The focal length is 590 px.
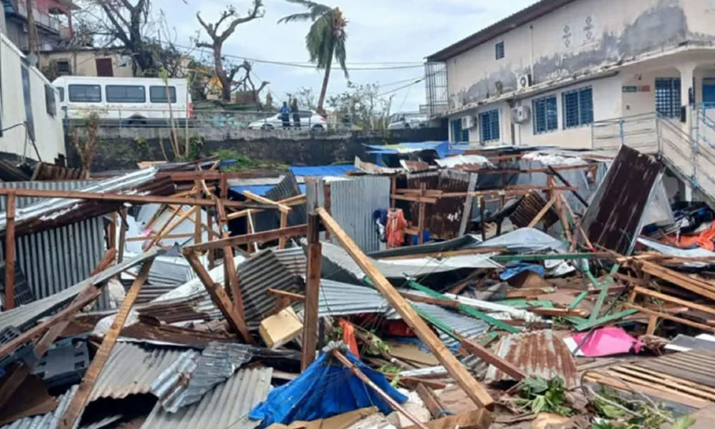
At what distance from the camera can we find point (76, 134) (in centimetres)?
1906

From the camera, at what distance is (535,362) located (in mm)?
5410

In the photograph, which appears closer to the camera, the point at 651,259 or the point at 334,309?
the point at 334,309

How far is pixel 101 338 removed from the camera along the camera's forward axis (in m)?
5.28

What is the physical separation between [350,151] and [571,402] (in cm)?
1907

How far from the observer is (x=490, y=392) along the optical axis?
5.07m

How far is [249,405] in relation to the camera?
4312 mm

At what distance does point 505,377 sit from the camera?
5.18 metres

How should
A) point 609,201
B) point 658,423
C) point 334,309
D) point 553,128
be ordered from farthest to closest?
point 553,128 > point 609,201 > point 334,309 > point 658,423

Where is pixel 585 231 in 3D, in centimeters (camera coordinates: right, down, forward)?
(444, 33, 1152)

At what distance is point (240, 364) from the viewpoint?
4910 mm

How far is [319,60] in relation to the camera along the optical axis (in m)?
29.8

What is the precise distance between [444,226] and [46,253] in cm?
816

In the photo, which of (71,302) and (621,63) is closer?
(71,302)

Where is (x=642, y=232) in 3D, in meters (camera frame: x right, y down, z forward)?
(6.43, 0.40, 13.35)

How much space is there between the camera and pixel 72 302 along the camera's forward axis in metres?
4.47

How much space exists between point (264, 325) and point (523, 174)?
1172cm

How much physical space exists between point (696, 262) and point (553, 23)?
14.6 meters

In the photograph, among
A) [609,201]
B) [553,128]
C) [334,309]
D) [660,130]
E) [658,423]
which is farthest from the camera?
[553,128]

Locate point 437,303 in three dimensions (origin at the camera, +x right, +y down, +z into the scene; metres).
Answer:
(0.97, 1.07, 7.11)

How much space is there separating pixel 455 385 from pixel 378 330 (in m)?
1.63

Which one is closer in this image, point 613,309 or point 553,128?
point 613,309

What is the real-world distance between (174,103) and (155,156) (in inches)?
182
